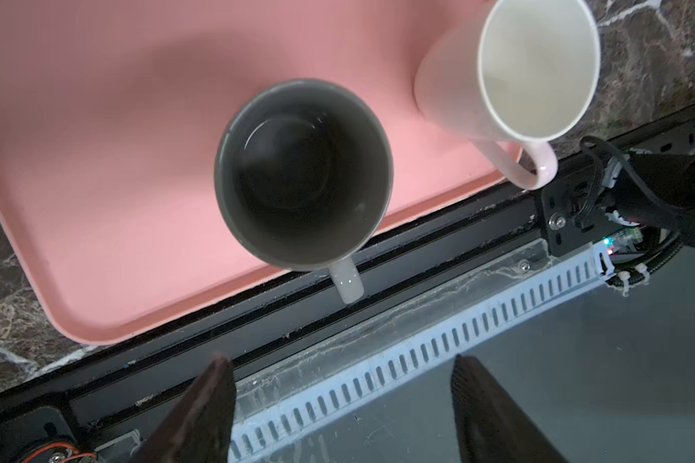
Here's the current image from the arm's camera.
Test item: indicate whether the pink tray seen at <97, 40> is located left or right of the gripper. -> Left.
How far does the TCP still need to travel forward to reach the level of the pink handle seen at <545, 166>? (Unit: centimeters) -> 13.0cm.
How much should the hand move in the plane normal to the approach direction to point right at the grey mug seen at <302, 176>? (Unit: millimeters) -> Left 27mm, down 23mm.
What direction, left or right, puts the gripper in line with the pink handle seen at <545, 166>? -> Right.
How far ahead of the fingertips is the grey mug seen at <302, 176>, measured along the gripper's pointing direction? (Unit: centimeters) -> 17.7cm.
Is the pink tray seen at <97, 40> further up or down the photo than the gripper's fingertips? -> Up.
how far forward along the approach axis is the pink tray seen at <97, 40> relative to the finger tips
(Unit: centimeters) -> 17.8cm.
